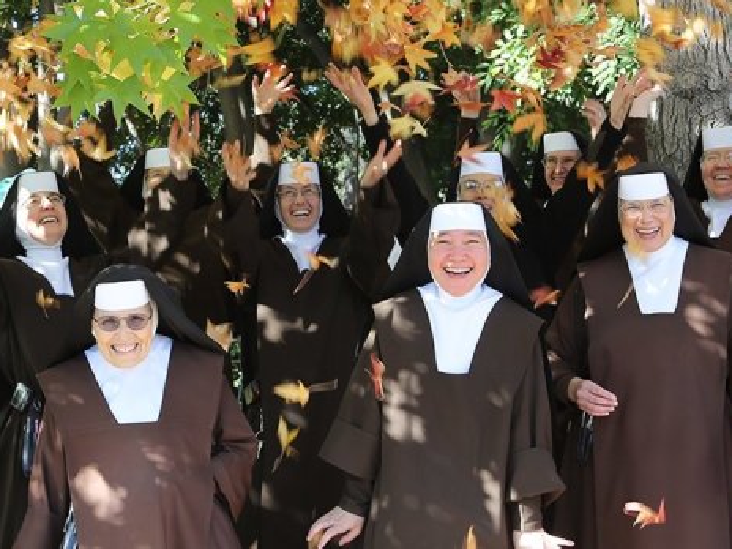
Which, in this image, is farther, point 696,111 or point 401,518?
point 696,111

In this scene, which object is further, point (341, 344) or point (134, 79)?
point (341, 344)

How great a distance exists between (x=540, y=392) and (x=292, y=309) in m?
1.86

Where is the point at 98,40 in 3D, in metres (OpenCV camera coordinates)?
(-0.89, -0.78, 4.47)

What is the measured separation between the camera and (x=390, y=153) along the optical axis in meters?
6.08

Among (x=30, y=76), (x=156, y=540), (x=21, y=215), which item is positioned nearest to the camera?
(x=156, y=540)

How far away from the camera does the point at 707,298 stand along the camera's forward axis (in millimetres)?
5115

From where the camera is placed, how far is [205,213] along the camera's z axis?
689cm

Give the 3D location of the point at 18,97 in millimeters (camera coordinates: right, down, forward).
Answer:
(-2550, -1301, 9857)

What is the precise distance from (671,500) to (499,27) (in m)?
5.80

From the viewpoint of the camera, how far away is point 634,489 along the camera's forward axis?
5.13 m

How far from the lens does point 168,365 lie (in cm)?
479

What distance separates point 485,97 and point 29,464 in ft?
21.5

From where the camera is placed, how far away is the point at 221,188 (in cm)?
659

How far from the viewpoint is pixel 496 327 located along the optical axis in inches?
193

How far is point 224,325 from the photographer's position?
267 inches

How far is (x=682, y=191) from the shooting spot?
526 cm

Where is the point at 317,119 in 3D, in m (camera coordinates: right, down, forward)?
(-0.56, -1.82, 15.71)

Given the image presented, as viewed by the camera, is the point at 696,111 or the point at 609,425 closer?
the point at 609,425

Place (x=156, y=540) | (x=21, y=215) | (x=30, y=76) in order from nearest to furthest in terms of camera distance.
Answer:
1. (x=156, y=540)
2. (x=21, y=215)
3. (x=30, y=76)

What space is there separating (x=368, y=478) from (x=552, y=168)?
2.66 m

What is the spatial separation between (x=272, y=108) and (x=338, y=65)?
0.87 metres

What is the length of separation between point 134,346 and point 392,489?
41.3 inches
